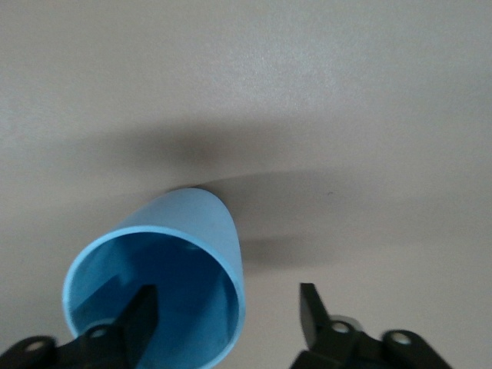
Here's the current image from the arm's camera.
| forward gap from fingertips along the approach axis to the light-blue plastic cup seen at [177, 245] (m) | 0.073 |
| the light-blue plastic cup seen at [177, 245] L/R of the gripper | left |
